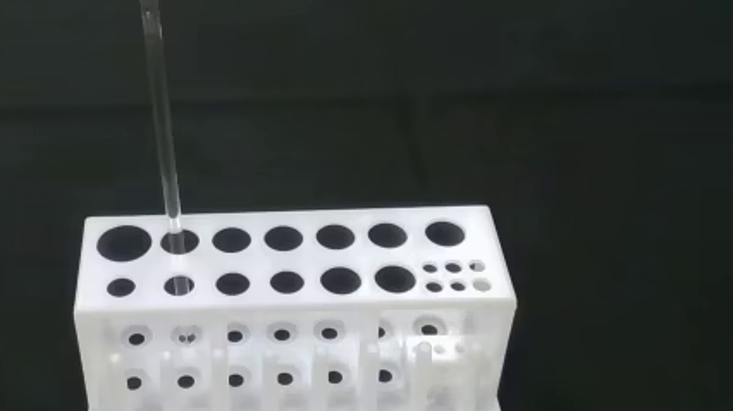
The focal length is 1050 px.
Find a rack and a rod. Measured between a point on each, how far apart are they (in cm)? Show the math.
Rack: pixel (296, 329), depth ≈ 55.4 cm
Rod: pixel (159, 109), depth ≈ 53.7 cm
Difference in the image plane ≈ 13.6 cm
Depth difference = 55.4 - 53.7 = 1.7 cm
Total distance = √(difference in the image plane² + depth difference²) = √(13.6² + 1.7²) = 13.7 cm
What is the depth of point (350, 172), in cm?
75.1
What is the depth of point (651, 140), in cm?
77.3
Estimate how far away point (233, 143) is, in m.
0.777
